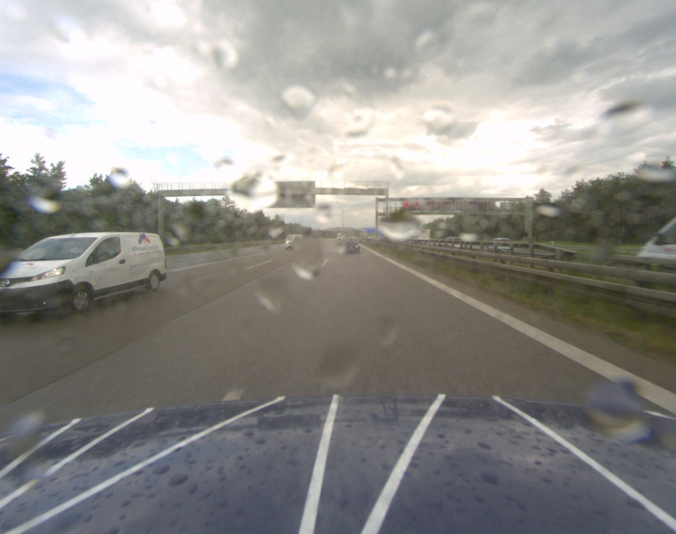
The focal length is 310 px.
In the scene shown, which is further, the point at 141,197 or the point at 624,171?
the point at 624,171

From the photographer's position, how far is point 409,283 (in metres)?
10.4

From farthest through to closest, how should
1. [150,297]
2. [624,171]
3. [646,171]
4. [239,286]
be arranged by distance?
[624,171]
[646,171]
[239,286]
[150,297]

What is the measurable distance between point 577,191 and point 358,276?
259 ft

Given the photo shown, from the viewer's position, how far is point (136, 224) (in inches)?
1631

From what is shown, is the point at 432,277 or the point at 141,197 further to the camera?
the point at 141,197

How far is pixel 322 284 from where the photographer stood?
35.0 feet

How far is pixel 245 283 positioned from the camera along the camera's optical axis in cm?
1162

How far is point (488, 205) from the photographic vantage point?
54.0m

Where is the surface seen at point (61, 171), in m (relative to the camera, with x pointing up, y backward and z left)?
(10.56, -33.57, 30.65)

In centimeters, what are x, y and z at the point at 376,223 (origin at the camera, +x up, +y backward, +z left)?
(789, -5467, -682)

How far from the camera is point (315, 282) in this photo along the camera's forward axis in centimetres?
1127

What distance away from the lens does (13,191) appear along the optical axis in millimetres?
28107

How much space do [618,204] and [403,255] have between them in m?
58.2

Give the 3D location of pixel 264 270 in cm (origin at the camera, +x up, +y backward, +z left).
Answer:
(-14, -1591, 376)

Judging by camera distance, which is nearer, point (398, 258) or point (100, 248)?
point (100, 248)

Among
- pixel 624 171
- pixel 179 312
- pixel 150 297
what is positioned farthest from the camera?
pixel 624 171

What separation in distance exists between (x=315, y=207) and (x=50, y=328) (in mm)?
35651

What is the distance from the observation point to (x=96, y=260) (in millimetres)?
7252

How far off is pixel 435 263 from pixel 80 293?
40.6 ft

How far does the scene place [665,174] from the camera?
47815 millimetres

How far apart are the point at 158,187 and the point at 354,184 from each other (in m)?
26.1

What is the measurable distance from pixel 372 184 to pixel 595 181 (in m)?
50.4
